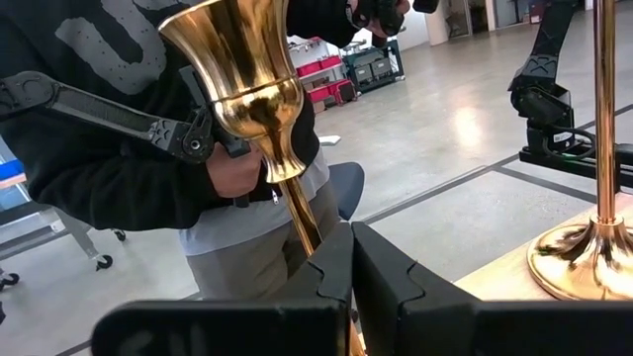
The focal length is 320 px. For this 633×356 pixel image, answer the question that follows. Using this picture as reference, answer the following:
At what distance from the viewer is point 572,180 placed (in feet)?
5.669

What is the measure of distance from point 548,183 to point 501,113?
1293 millimetres

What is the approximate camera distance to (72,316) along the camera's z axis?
215.7 centimetres

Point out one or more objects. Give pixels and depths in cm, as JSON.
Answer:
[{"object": "slim stem", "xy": [300, 214], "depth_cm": 10.7}]

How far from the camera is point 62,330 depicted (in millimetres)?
2055

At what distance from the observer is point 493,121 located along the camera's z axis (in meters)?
2.769

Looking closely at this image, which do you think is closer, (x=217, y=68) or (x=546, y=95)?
(x=217, y=68)

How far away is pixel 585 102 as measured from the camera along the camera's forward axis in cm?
248.6

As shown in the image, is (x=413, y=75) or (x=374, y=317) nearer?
(x=374, y=317)

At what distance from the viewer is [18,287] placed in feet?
9.217

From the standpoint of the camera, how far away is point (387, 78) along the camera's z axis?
505.4cm

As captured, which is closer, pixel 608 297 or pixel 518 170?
pixel 608 297

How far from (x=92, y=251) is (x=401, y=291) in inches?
127.35

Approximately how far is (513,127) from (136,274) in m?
3.173

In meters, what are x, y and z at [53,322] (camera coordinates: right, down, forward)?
(-1.815, 0.986, 2.166)

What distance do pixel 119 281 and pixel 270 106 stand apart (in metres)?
2.849

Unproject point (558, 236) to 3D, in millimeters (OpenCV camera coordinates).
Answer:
(138, 33, 182)

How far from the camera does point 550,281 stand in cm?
16.2
